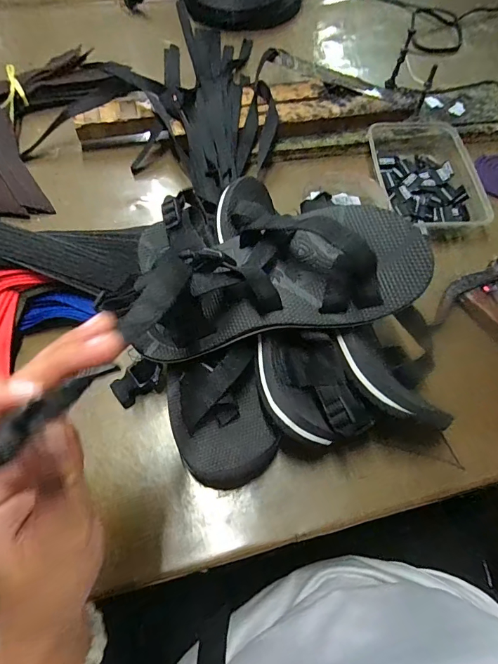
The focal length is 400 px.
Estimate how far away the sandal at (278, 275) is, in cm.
30.0
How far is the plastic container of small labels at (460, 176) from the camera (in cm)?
49.8
